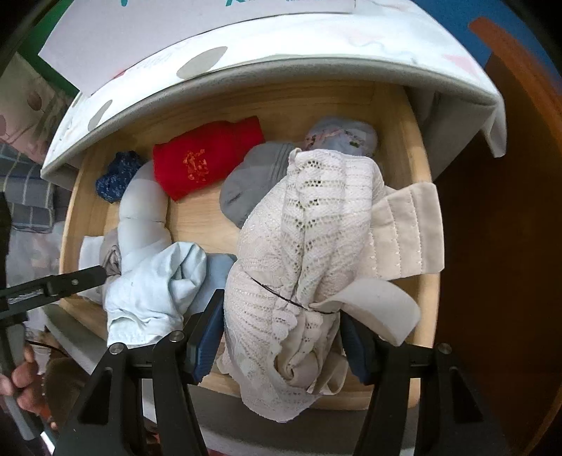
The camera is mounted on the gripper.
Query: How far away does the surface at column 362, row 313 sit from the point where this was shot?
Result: 3.0 inches.
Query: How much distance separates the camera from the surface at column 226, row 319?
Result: 3.7 inches.
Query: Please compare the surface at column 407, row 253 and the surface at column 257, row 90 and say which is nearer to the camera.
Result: The surface at column 407, row 253.
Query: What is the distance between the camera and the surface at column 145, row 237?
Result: 6.3 inches.
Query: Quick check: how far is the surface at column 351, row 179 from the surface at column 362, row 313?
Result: 2.1 inches.
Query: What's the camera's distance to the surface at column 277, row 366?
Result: 3.1 inches.
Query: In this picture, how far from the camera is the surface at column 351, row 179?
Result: 3.2 inches.
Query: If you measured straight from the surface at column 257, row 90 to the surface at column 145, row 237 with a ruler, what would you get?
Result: 8.0 inches.
